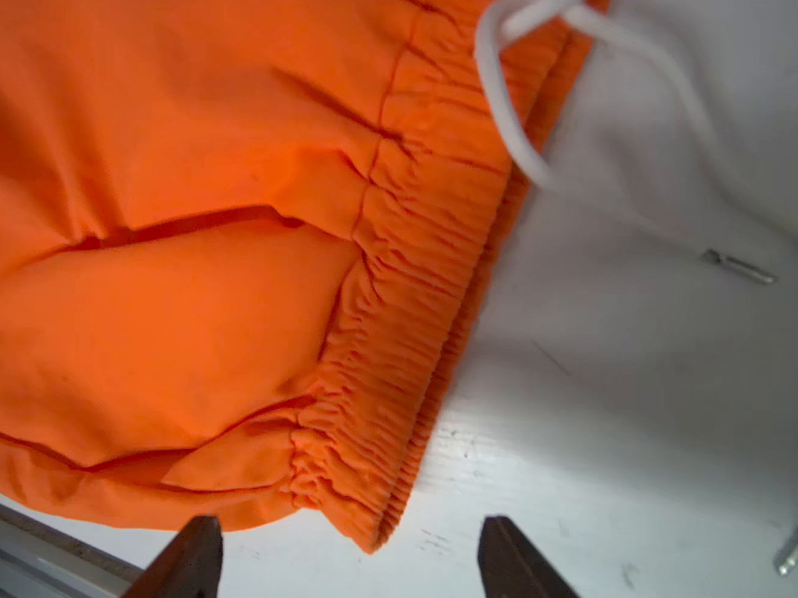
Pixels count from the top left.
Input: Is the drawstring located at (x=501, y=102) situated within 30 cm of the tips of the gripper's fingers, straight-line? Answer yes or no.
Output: Yes.
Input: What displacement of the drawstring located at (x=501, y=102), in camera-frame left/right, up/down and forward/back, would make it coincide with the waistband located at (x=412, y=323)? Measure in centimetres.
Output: left: 2.2, down: 6.0 and forward: 2.3
